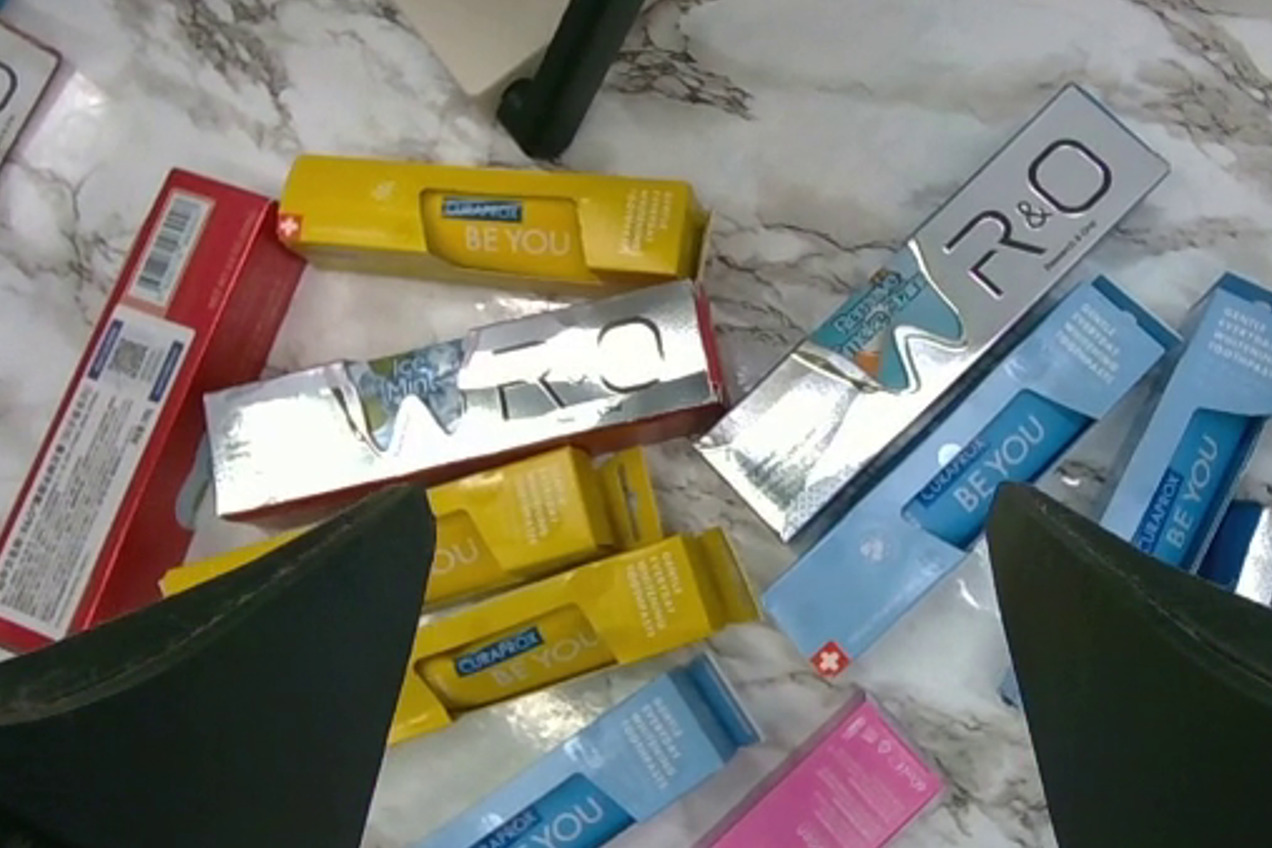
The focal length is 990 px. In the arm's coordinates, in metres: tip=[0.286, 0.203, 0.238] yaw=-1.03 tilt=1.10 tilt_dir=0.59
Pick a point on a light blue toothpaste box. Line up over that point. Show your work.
Light blue toothpaste box: at (1248, 334)
Going straight down, the gripper lands at: (787, 562)
Error right in the picture ≈ 0.156 m
Error up in the picture ≈ 0.072 m
Picture right, in the arm's axes = (cos(yaw), sin(yaw)) = (cos(-1.03), sin(-1.03)) = (0.515, -0.857)
Picture up, in the arm's axes = (-sin(yaw), cos(yaw)) = (0.857, 0.515)
Move = error right × picture right + error up × picture up = 0.156 × (0.515, -0.857) + 0.072 × (0.857, 0.515) = (0.142, -0.097) m
Target = tip + move = (0.286, 0.203) + (0.142, -0.097) = (0.428, 0.106) m
Distance to move = √(0.142² + (-0.097)²) = 0.172 m
Already lined up (within 0.02 m)? 0.172 ≥ 0.02, so no
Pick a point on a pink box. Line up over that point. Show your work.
Pink box: at (856, 784)
Going straight down, the gripper lands at: (787, 562)
Error right in the picture ≈ 0.020 m
Error up in the picture ≈ -0.072 m
Picture right, in the arm's axes = (cos(yaw), sin(yaw)) = (cos(-1.03), sin(-1.03)) = (0.515, -0.857)
Picture up, in the arm's axes = (-sin(yaw), cos(yaw)) = (0.857, 0.515)
Move = error right × picture right + error up × picture up = 0.020 × (0.515, -0.857) + (-0.072) × (0.857, 0.515) = (-0.051, -0.054) m
Target = tip + move = (0.286, 0.203) + (-0.051, -0.054) = (0.235, 0.149) m
Distance to move = √((-0.051)² + (-0.054)²) = 0.074 m
Already lined up (within 0.02 m)? 0.074 ≥ 0.02, so no
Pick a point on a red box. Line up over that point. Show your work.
Red box: at (104, 510)
Going straight down, the gripper lands at: (787, 562)
Error right in the picture ≈ -0.249 m
Error up in the picture ≈ 0.021 m
Picture right, in the arm's axes = (cos(yaw), sin(yaw)) = (cos(-1.03), sin(-1.03)) = (0.515, -0.857)
Picture up, in the arm's axes = (-sin(yaw), cos(yaw)) = (0.857, 0.515)
Move = error right × picture right + error up × picture up = -0.249 × (0.515, -0.857) + 0.021 × (0.857, 0.515) = (-0.110, 0.224) m
Target = tip + move = (0.286, 0.203) + (-0.110, 0.224) = (0.176, 0.427) m
Distance to move = √((-0.110)² + 0.224²) = 0.250 m
Already lined up (within 0.02 m)? 0.250 ≥ 0.02, so no
